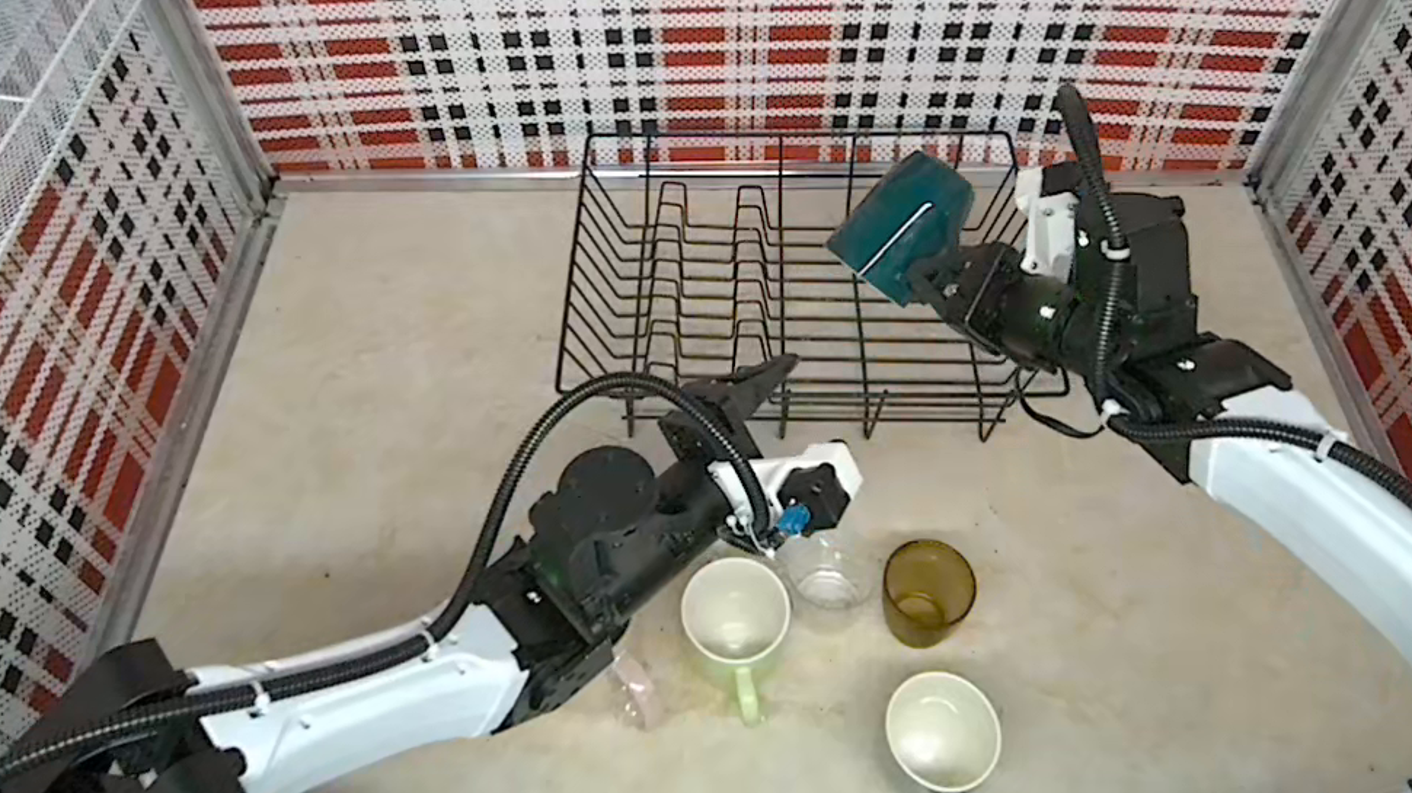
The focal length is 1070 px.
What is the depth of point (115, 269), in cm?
100.5
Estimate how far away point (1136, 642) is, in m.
0.892
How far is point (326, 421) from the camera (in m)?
1.038
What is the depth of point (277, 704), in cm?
48.0
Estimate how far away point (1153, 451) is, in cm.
63.0
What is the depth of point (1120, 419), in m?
0.617
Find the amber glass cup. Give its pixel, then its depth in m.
(929, 588), 0.901 m
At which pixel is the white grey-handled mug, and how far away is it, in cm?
(944, 732), 85.1 cm
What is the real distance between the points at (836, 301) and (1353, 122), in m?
0.579
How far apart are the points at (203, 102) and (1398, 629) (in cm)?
113.5
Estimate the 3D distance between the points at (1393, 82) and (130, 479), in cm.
129.7
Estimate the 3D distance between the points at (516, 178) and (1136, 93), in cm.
73.3
